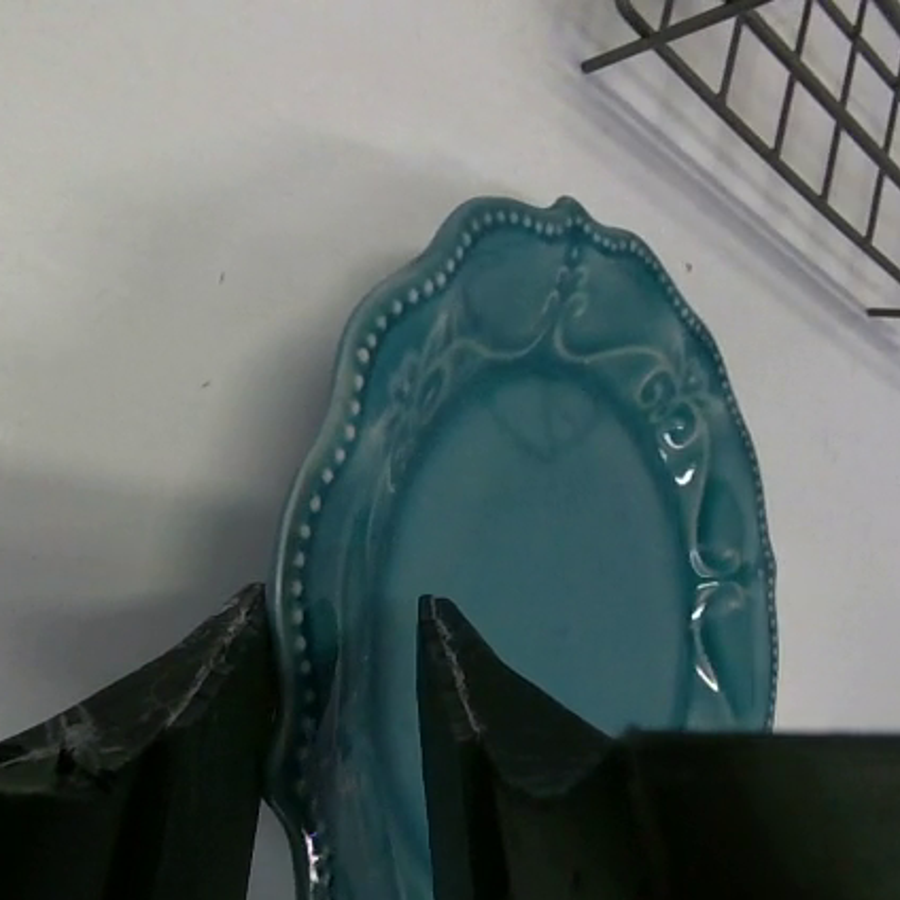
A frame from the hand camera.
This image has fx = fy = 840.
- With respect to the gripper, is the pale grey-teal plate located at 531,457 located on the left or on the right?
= right
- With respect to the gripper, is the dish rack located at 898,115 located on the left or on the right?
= right
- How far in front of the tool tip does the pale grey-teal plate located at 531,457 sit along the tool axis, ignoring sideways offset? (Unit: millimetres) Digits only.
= 68
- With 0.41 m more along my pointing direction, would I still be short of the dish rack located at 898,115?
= No.
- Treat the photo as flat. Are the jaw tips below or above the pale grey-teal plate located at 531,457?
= Below.
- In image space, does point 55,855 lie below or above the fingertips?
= Below.
